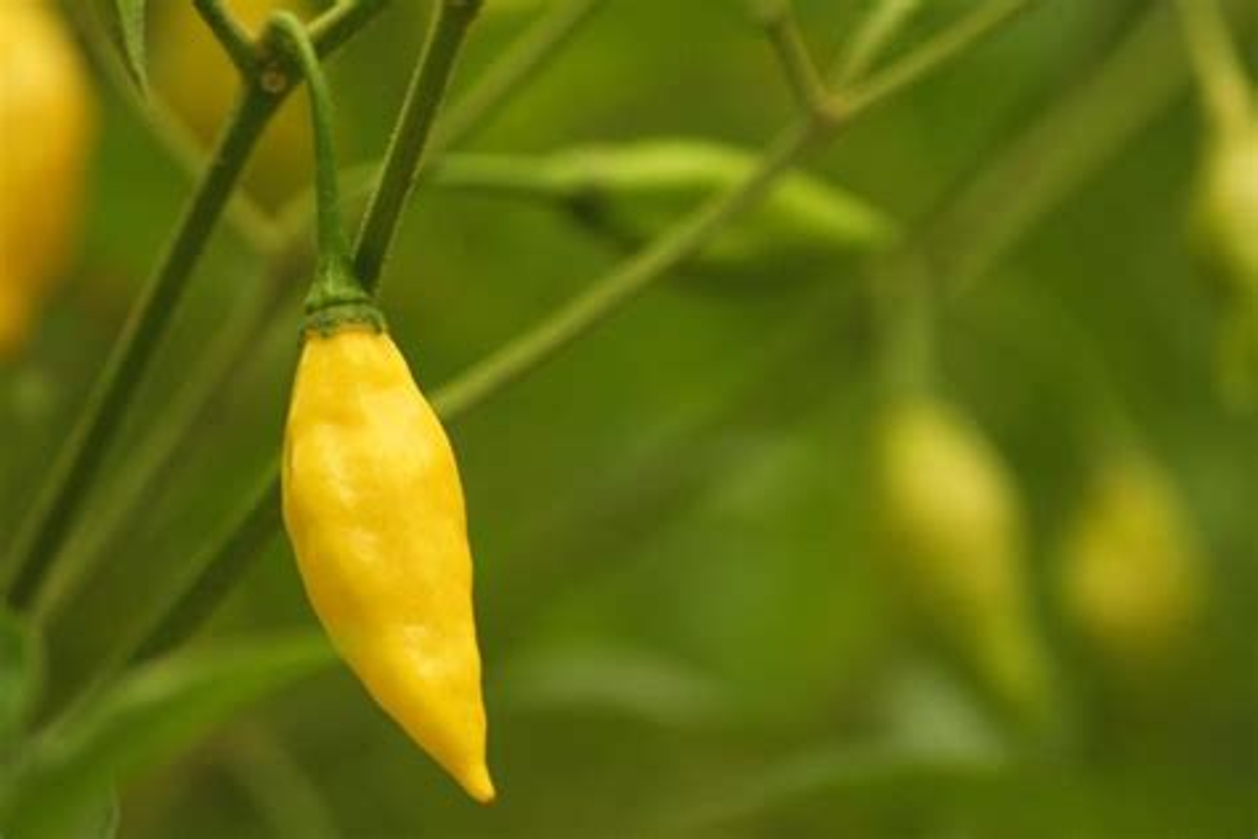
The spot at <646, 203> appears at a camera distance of 65.1 cm.
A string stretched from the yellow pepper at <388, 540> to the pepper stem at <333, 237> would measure 3.4 cm.
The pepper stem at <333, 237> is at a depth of 48.9 cm.
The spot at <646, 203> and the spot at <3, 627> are 15.1 cm apart.
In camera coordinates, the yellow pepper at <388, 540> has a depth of 48.2 cm.
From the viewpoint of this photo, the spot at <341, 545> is 48.1 cm away.
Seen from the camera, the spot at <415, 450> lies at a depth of 48.3 cm.
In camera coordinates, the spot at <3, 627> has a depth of 53.5 cm.
